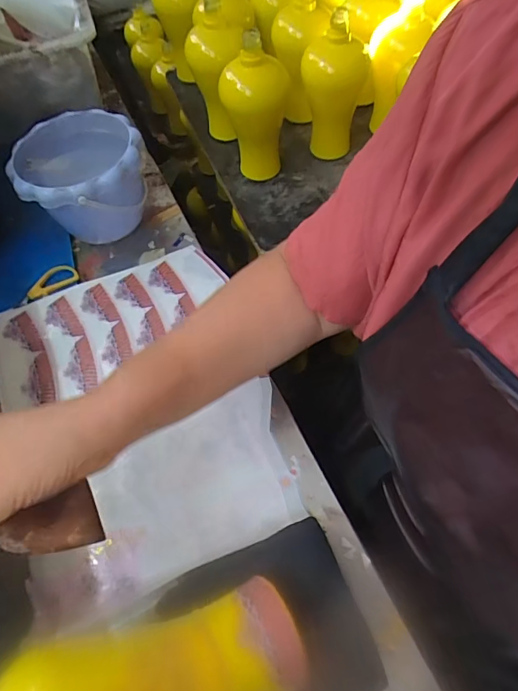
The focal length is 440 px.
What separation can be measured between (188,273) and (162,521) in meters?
0.297

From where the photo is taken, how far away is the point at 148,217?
25.35 inches

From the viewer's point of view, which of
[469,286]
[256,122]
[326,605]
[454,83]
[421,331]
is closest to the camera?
[454,83]

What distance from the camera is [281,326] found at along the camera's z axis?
15.20 inches

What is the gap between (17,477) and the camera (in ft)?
0.871

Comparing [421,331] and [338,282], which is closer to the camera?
[421,331]

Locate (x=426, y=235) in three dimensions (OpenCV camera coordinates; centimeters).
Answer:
(9.8, -6.4, 25.6)

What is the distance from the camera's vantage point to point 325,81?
650 millimetres

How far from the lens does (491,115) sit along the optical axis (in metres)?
0.205

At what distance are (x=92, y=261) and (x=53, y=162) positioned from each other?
140 mm

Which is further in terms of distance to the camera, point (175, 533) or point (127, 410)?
point (175, 533)

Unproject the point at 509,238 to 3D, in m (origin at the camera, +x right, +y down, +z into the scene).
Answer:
(0.128, -0.055, 0.222)

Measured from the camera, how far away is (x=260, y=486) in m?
0.429

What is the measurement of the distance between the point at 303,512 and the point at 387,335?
198 mm

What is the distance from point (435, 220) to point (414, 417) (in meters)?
0.124

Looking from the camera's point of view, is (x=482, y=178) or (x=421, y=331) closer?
(x=482, y=178)

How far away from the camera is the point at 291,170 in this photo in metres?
0.768

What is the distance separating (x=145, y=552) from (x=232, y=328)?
0.223m

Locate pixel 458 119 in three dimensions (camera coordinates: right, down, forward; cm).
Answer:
(9.8, -11.1, 21.5)

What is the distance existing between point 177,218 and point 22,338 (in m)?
0.257

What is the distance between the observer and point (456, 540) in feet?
0.957

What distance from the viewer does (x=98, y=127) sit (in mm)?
592

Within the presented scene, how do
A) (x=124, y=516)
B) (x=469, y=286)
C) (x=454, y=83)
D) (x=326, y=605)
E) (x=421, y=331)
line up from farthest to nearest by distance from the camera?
(x=124, y=516) → (x=326, y=605) → (x=421, y=331) → (x=469, y=286) → (x=454, y=83)
